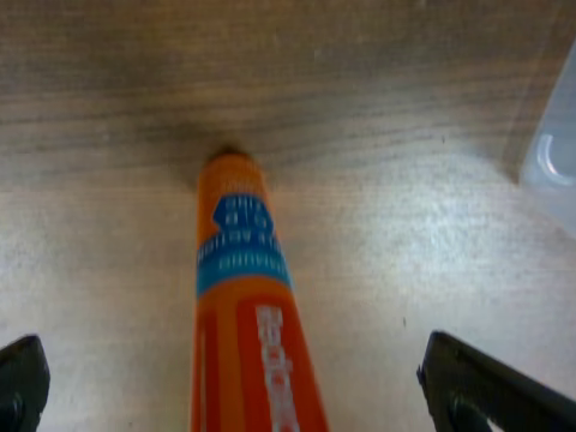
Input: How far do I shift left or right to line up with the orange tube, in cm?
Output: right 0.4
